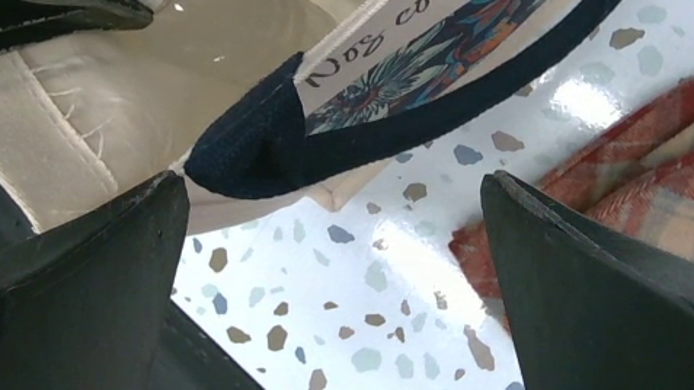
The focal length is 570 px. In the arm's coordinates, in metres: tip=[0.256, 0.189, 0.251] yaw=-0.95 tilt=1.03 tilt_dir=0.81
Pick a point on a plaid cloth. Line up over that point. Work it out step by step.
Plaid cloth: pixel (690, 176)
Going straight down, the gripper lands at: (448, 182)
Gap right in the picture: about 0.130 m
Gap up in the picture: about 0.002 m
Picture right, in the arm's axes = (cos(yaw), sin(yaw)) = (cos(-0.95), sin(-0.95)) = (0.582, -0.813)
Picture up, in the arm's axes = (-sin(yaw), cos(yaw)) = (0.813, 0.582)
Move = gap right * picture right + gap up * picture up = 0.130 * (0.582, -0.813) + 0.002 * (0.813, 0.582) = (0.077, -0.105) m
Target = tip + move = (0.256, 0.189) + (0.077, -0.105) = (0.333, 0.084) m
Distance to move = sqrt(0.077^2 + (-0.105)^2) = 0.130 m
Lined up already (within 0.02 m)? 0.130 >= 0.02, so no
